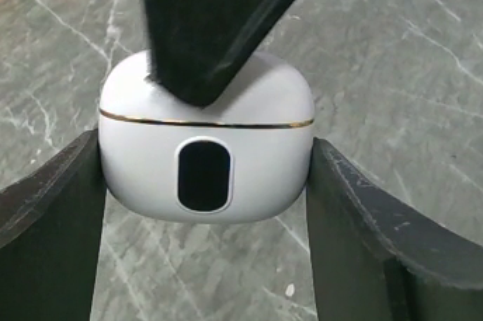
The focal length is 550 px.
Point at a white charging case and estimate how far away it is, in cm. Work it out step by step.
Pixel: (228, 161)
Edges: (98, 136), (312, 139)
Span in pixels = √((312 − 98)² + (139 − 136)²) = 214 px
Physical span ≈ 5.1 cm
Distance = focal length × physical span / span in pixels = 550 × 5.1 / 214 = 13.1 cm
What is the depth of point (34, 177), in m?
0.110
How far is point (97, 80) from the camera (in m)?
0.503
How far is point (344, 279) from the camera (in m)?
0.095
